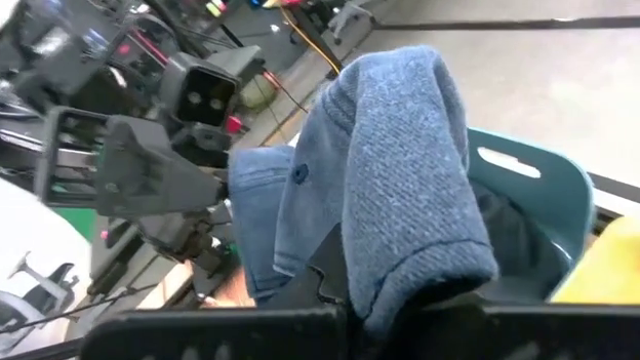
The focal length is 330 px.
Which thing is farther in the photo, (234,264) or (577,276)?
(234,264)

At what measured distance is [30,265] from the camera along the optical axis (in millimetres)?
2344

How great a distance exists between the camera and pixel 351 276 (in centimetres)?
6.8

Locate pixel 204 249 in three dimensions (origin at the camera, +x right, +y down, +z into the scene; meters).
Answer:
(-0.203, 0.122, 0.586)

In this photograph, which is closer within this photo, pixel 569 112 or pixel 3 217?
pixel 569 112

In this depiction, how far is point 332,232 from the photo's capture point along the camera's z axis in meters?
0.10

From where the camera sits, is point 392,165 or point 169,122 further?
point 169,122

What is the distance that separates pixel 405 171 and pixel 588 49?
1.93 metres

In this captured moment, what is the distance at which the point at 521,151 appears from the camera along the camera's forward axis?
271mm

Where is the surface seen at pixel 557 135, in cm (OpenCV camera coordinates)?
(95.8, -17.8, 131.2)

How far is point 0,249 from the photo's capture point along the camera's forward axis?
7.571 feet

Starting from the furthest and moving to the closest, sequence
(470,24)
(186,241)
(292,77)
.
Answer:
(292,77), (470,24), (186,241)

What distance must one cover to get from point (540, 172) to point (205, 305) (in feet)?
1.85

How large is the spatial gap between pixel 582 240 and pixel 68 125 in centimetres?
33.9

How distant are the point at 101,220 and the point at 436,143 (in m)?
1.21

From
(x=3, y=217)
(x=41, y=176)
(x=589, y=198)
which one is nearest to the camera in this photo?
(x=41, y=176)

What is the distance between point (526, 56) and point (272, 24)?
270.7cm

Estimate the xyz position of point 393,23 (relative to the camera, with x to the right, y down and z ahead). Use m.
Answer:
(0.635, -1.359, 2.851)

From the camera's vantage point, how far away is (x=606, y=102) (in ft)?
4.17

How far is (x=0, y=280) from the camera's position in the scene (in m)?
2.16

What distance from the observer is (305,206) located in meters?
0.14

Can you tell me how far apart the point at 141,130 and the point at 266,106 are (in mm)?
3348

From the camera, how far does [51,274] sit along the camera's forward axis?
2.40 meters
